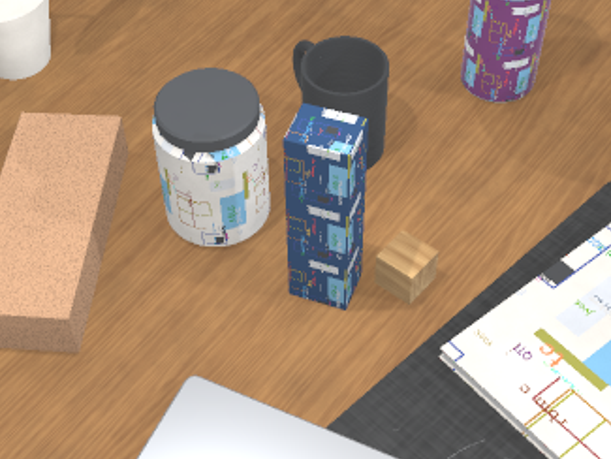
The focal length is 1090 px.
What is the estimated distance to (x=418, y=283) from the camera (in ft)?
2.77

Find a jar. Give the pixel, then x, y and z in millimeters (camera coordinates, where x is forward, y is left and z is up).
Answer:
[211, 157], at (807, 70, 54)

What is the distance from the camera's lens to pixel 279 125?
98.0cm

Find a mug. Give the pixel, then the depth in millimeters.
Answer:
(346, 74), 943 millimeters

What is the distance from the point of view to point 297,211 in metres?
0.78

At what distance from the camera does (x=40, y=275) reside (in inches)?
32.11

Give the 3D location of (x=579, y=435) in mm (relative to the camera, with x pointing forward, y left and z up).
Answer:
(765, -189, -142)

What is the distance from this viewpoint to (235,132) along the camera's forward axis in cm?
80.1

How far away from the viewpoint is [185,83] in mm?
833

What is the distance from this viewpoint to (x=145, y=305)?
85.4 cm

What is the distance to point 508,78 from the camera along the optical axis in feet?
3.17
